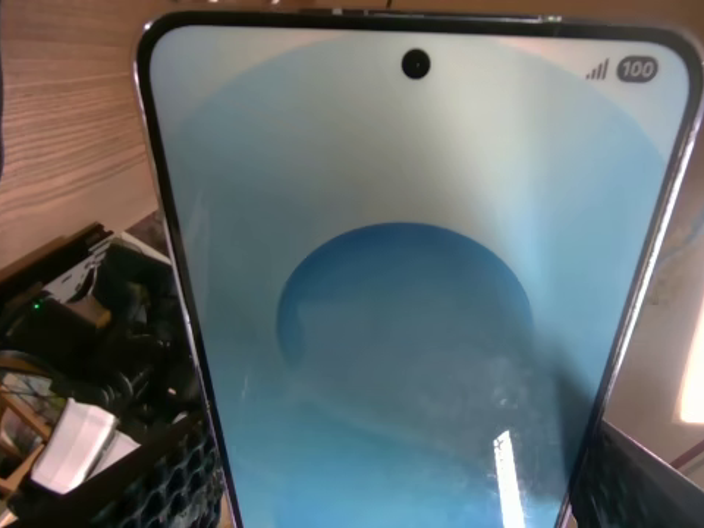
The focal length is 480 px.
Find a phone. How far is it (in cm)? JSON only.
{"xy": [418, 162], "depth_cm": 6.2}
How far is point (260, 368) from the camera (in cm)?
7.8
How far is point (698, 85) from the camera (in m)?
0.06
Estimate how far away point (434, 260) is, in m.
0.07
